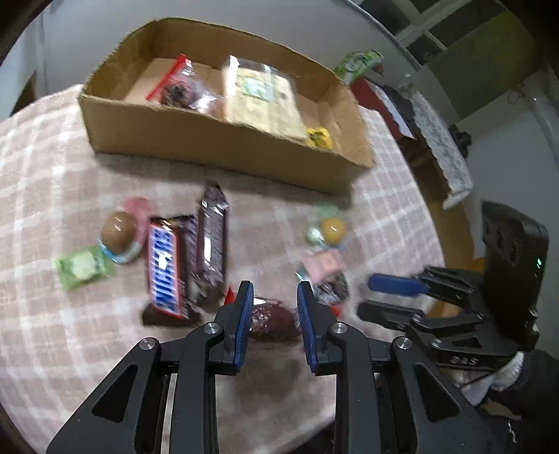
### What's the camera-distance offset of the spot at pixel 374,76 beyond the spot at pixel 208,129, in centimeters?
~54.3 centimetres

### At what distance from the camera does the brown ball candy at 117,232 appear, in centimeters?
~10.9 centimetres

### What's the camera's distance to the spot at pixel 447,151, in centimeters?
~81.1 centimetres

